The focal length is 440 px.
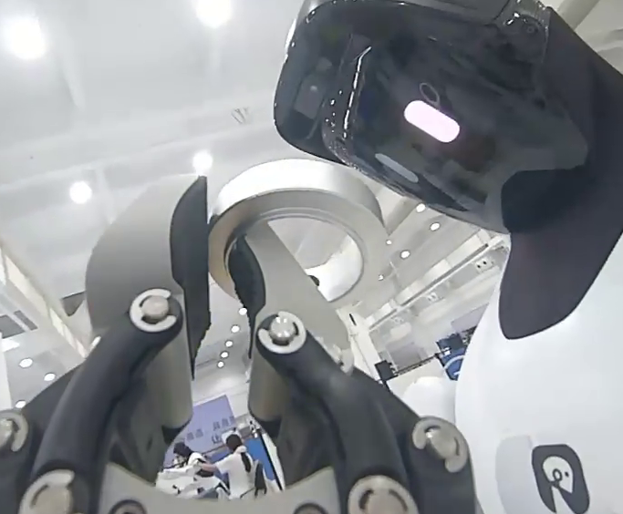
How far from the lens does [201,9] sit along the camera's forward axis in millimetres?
4482

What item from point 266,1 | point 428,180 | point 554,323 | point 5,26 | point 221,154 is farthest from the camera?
point 221,154

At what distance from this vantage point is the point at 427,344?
29.161ft

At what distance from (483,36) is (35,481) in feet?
1.038

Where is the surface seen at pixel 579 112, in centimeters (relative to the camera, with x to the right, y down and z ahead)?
(16.7, -9.1, 29.8)

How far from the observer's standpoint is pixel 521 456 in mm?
271

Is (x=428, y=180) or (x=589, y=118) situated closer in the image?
(x=589, y=118)

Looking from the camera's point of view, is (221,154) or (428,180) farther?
(221,154)

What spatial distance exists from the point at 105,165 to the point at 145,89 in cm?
133.5

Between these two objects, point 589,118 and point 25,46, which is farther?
point 25,46

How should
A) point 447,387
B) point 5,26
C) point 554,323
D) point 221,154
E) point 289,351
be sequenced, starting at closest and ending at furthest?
point 289,351
point 554,323
point 447,387
point 5,26
point 221,154

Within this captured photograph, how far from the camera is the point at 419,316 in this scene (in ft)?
29.678

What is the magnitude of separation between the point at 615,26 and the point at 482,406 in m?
7.760

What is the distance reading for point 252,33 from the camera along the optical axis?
16.527 ft

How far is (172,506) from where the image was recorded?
6.2 centimetres

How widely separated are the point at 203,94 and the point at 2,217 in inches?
138.93

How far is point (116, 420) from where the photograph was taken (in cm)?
7.3

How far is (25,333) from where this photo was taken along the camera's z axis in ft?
22.370

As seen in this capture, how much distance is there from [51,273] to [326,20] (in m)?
8.210

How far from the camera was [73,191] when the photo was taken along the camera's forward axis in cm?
585.6

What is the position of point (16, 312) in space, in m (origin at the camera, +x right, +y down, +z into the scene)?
(-4.793, 0.962, 6.440)

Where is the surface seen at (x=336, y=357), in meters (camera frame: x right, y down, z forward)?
(0.005, 0.020, 0.092)

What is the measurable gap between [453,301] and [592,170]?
9031 mm
